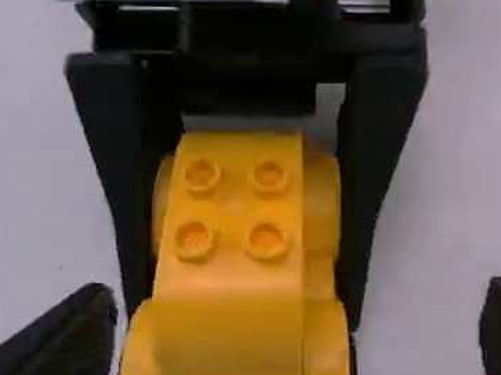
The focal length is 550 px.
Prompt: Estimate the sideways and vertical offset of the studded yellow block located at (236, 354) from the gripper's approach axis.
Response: left 14 mm, down 23 mm

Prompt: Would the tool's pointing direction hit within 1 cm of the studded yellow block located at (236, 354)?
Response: nope

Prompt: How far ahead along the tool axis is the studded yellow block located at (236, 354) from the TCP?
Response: 10 mm

